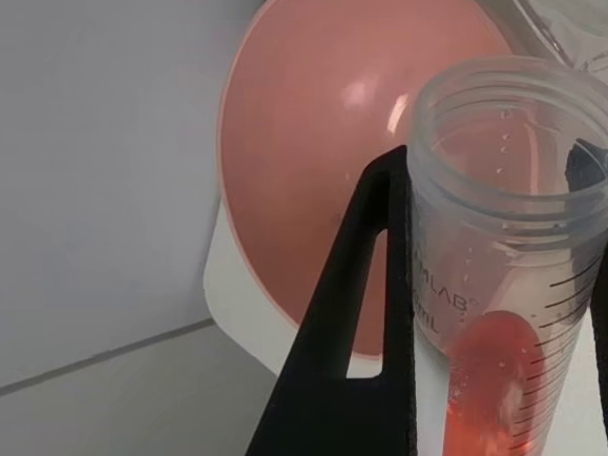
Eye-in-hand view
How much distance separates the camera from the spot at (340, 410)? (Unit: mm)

Around 76 mm.

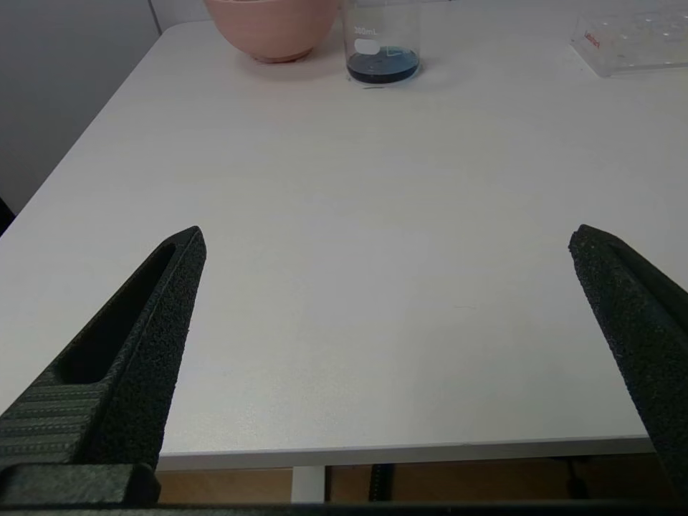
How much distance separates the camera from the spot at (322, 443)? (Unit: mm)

Around 211 mm.

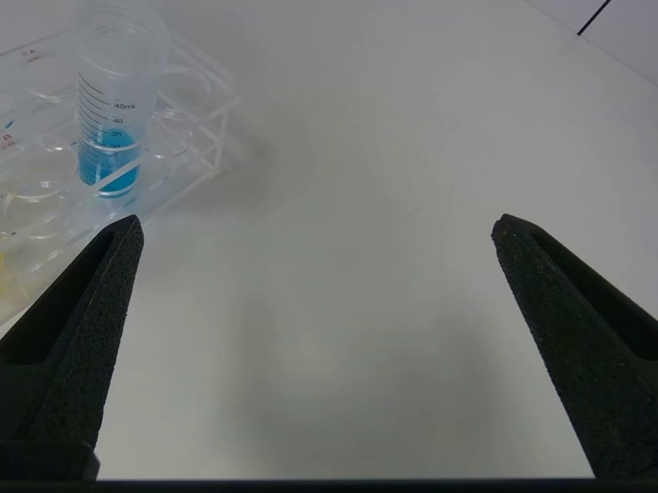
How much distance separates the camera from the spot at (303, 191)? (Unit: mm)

Around 294 mm.

